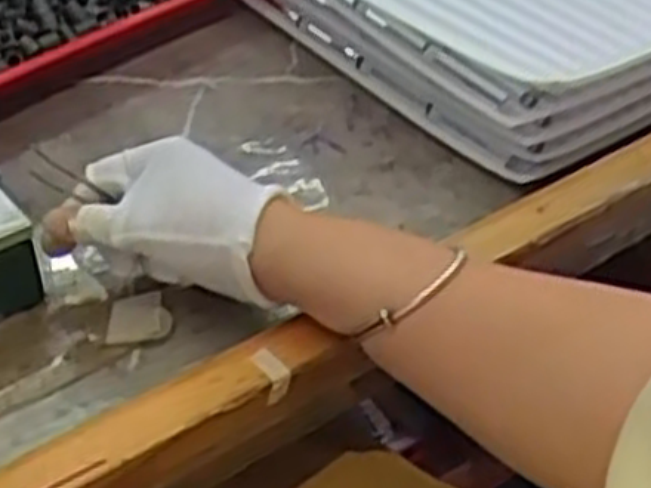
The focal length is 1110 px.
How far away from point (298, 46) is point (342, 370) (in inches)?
11.66

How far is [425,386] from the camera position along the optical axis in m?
0.503

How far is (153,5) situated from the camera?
740 millimetres

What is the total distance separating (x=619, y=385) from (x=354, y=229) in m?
0.136

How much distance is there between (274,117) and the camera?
2.323 feet

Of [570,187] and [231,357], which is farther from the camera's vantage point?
[570,187]

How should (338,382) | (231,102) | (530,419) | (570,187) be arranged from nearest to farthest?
1. (530,419)
2. (338,382)
3. (570,187)
4. (231,102)

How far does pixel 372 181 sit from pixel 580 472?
23.4cm

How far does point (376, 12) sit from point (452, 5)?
51 millimetres

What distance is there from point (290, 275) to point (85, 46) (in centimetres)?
27.7

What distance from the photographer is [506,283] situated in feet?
1.626

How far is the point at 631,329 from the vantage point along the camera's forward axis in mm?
489

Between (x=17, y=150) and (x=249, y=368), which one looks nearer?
(x=249, y=368)

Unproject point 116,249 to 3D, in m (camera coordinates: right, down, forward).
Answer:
(-0.100, 0.002, 0.528)

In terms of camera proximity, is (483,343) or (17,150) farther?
(17,150)

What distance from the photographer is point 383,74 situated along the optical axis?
72.8cm

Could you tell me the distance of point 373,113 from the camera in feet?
2.344

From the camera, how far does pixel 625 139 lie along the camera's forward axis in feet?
2.242

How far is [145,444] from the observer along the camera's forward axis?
18.94 inches

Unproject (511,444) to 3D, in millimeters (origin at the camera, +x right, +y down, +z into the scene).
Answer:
(82, 88, 498)

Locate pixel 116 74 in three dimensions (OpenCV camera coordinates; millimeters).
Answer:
(-138, -112, 726)

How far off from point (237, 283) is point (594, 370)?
0.167m

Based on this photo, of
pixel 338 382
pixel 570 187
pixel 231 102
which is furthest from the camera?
pixel 231 102
